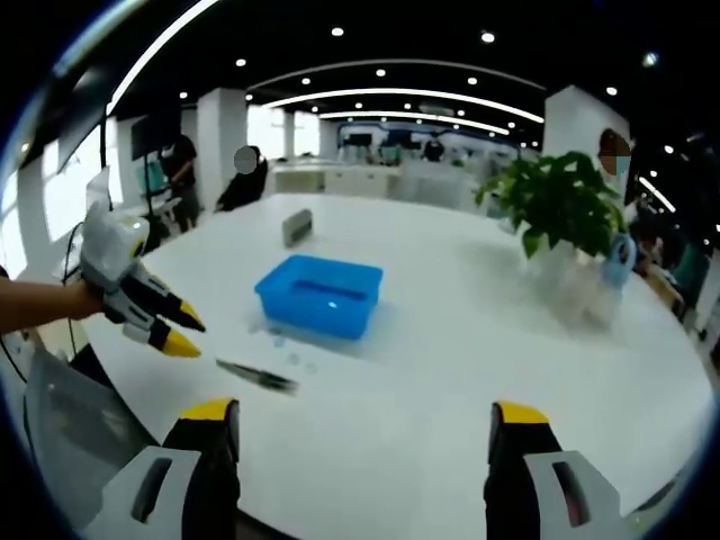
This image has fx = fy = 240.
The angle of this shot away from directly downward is 61 degrees.
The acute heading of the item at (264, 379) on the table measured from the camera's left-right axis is 12 degrees.
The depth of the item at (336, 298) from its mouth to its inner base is 0.050 m.
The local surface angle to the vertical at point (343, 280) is 9 degrees.
